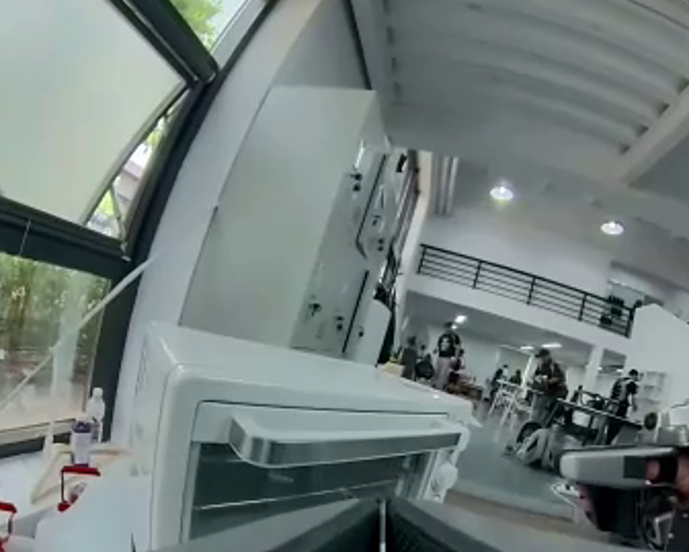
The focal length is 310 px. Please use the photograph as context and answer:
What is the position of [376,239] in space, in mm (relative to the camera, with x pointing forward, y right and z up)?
(1507, 150, 179)

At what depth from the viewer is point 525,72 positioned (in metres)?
1.718

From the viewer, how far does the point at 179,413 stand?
0.638 ft

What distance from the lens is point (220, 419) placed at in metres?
0.210

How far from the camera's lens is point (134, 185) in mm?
1132

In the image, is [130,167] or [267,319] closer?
[267,319]

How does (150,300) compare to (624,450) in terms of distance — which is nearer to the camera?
(624,450)

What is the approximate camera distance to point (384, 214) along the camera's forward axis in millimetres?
1527

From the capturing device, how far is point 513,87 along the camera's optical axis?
187.6cm

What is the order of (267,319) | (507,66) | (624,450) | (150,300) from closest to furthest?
1. (624,450)
2. (267,319)
3. (150,300)
4. (507,66)

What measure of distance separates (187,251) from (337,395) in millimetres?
968

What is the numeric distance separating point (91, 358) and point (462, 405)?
1.280 metres

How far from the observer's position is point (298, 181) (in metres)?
1.018

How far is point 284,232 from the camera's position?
0.979 meters

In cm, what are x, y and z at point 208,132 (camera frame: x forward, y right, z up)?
(118.8, -53.6, 57.8)

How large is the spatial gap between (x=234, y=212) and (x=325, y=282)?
38.5cm

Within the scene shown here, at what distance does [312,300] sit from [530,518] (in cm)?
189.8

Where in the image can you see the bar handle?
[345, 436]
